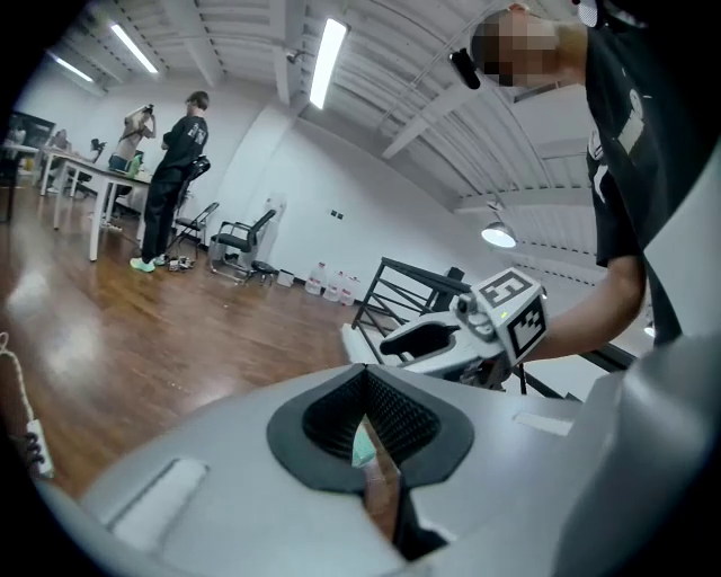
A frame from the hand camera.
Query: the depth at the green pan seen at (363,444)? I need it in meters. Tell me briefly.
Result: Close to 0.74 metres.
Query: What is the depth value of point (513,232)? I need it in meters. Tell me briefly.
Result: The depth is 1.85 metres.
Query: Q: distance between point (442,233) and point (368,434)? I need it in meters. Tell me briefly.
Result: Around 3.59 metres.
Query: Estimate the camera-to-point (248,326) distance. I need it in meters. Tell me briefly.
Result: It's 1.21 metres away.
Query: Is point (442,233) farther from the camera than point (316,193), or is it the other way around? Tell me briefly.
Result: Point (442,233) sits farther back.
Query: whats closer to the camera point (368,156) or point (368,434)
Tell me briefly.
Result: Point (368,434).
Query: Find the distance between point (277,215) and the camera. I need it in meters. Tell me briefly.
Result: I'd estimate 2.35 metres.
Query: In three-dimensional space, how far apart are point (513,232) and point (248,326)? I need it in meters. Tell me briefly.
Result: Best guess: 3.23 metres.
